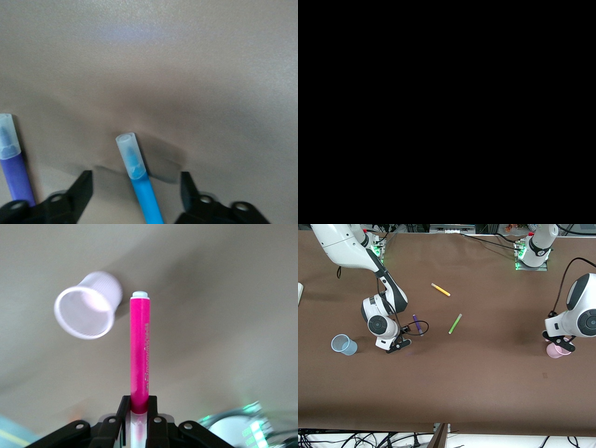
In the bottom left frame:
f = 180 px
Input: Tell me how far it is between the spot at pixel (238, 419) and the pink marker at pixel (140, 350). Round it. Reply in plain English.
Output: That's roughly 58 cm.
Input: I'd like the distance from the camera to the spot at pixel (166, 390). Round it. Reply in plain English.
Output: I'd say 52 cm.
Input: How far is the pink marker at pixel (140, 350) from me, looking through this camera? Round it. Reply in plain English.
Output: Roughly 13 cm.
Input: Depth check: which is nearer the camera, the spot at pixel (261, 287) or the spot at pixel (148, 420)? Reply in plain English.
Output: The spot at pixel (148, 420) is closer.
